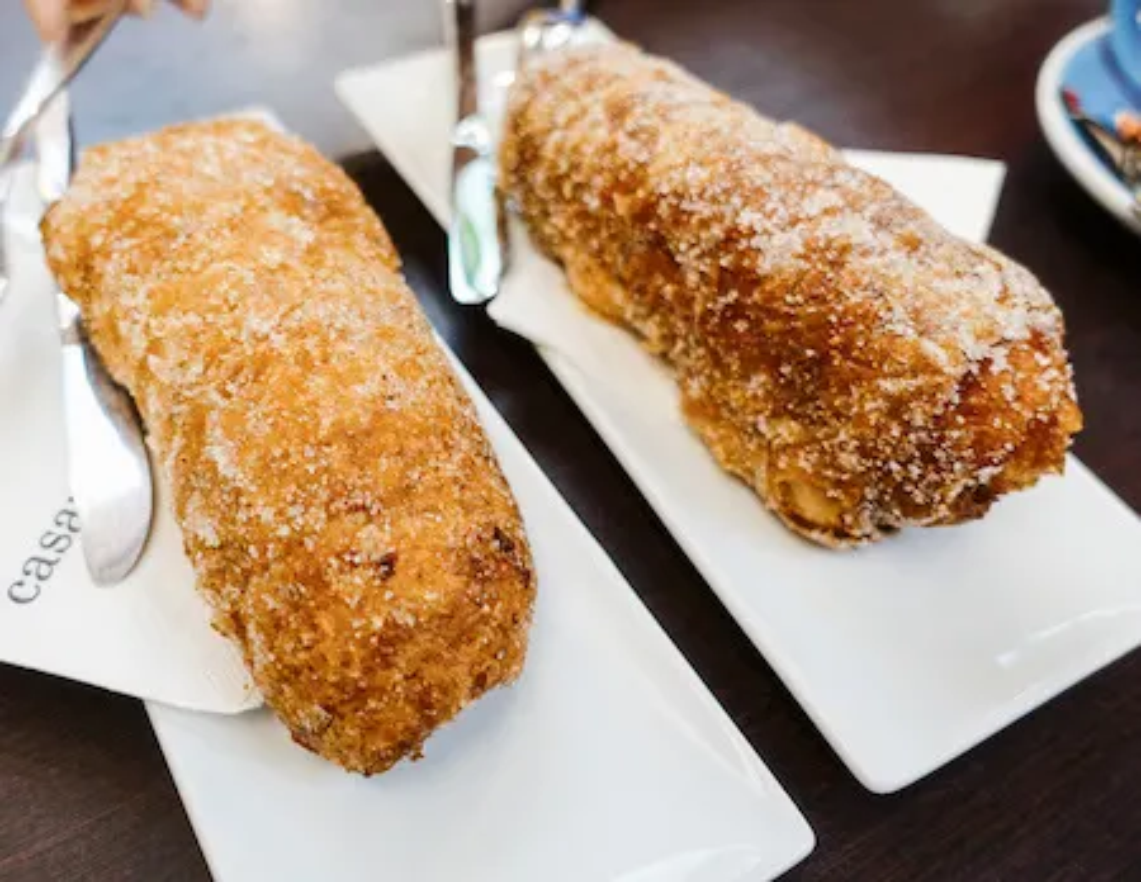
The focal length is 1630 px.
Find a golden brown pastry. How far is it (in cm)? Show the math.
Pixel: (302, 432)
Edges: (155, 138), (444, 721)
Size in pixels = √((444 − 155)² + (721 − 138)²) = 651 px
Real size ≈ 13.1 cm
Depth = focal length × real size / size in pixels = 1630 × 13.1 / 651 = 32.8 cm
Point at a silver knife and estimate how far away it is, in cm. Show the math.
Pixel: (95, 406)
Edges: (49, 107), (120, 579)
Size in pixels = √((120 − 49)² + (579 − 107)²) = 477 px
Real size ≈ 10.5 cm
Depth = focal length × real size / size in pixels = 1630 × 10.5 / 477 = 35.9 cm
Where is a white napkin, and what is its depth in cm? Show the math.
Pixel: (607, 343)
Edges: (515, 333), (1002, 171)
Size in pixels = √((1002 − 515)² + (333 − 171)²) = 513 px
Real size ≈ 12.9 cm
Depth = focal length × real size / size in pixels = 1630 × 12.9 / 513 = 41.0 cm
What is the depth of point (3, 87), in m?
0.48
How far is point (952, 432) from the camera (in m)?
0.34
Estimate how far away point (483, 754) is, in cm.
32.6
